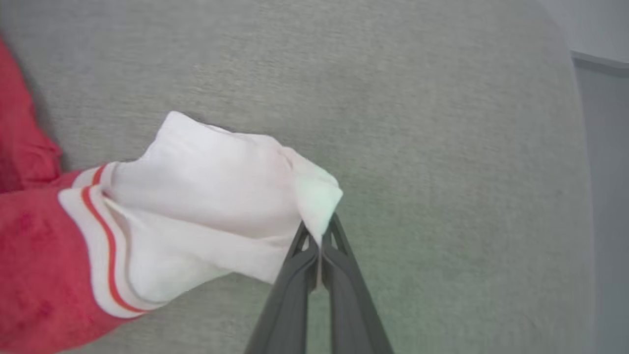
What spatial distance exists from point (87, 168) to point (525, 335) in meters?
0.318

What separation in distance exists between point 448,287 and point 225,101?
0.199 m

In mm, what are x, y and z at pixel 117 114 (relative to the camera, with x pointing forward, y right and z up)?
(168, -137, 43)

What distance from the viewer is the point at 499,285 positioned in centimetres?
16.4

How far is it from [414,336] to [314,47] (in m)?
0.217

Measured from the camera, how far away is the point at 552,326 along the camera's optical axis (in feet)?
0.533

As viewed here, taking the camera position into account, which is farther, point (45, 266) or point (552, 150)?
point (552, 150)

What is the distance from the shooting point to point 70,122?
0.165 meters

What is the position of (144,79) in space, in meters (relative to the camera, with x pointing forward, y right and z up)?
(0.175, -0.123, 0.071)

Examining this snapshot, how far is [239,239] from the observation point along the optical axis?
0.461 feet

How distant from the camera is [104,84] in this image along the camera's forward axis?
17.3cm

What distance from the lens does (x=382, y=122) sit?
0.182 metres

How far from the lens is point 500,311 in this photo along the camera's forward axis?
0.160 metres

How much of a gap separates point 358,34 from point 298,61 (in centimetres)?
5.9

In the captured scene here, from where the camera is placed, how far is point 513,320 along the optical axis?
16.0 cm

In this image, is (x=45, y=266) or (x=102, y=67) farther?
(x=102, y=67)

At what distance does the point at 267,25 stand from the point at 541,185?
25.4cm

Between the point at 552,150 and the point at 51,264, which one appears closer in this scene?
the point at 51,264

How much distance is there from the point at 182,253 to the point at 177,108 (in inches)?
3.95

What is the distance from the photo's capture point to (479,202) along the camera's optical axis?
17.7 cm

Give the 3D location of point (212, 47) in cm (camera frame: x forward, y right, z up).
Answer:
(18.6, -7.7, 9.9)
